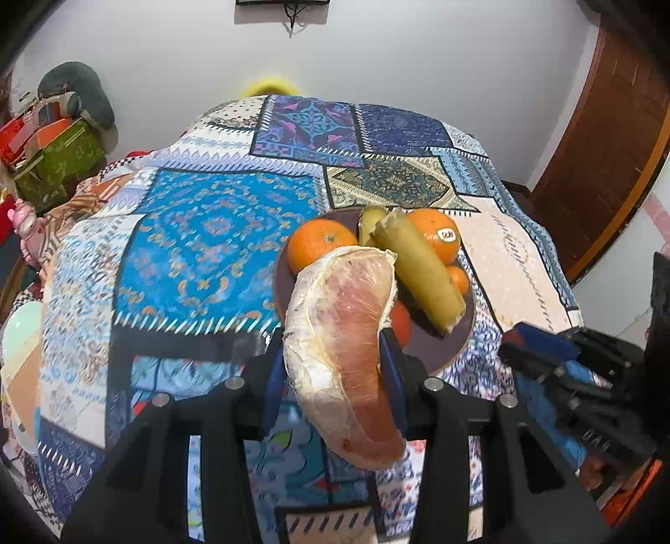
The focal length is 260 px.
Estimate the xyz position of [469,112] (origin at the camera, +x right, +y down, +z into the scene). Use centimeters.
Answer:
(81.6, -96.2, 120.1)

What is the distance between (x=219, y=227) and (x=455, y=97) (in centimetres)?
152.3

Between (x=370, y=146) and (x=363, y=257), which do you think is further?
(x=370, y=146)

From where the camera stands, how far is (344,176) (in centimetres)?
40.0

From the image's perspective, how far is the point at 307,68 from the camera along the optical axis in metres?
0.942

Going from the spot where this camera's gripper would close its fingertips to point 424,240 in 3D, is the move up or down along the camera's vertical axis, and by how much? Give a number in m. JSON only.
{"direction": "up", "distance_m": 0.059}

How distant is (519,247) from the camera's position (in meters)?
0.328

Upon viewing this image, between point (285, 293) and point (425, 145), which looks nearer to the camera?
point (285, 293)

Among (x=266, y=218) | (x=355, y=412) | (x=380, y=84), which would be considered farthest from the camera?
(x=380, y=84)

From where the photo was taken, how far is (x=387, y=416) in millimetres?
93

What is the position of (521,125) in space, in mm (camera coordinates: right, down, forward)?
(1324, -1031, 1260)

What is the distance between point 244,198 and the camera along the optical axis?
30.8 centimetres

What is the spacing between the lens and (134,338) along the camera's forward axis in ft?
0.569

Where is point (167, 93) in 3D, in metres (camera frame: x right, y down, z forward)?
(-0.833, -0.869, 0.839)

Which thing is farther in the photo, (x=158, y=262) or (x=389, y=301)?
(x=158, y=262)

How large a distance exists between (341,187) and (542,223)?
2089mm

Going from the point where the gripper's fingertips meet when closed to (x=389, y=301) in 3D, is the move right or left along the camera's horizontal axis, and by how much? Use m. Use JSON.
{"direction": "right", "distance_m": 0.026}

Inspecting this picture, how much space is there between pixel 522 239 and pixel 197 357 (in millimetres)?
463

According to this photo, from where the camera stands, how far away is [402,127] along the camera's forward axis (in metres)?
0.502

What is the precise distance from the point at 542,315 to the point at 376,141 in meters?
0.435

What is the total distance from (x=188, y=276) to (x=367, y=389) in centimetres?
20.2

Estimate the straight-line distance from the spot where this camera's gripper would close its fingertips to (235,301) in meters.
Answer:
0.120

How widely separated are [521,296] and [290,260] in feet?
0.943

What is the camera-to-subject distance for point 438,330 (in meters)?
0.208

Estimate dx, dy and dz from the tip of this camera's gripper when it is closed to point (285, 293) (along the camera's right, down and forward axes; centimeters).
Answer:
(-4.3, -1.5, 8.6)

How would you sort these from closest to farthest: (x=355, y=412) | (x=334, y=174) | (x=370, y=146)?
(x=355, y=412), (x=334, y=174), (x=370, y=146)

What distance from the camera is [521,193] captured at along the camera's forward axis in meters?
1.778
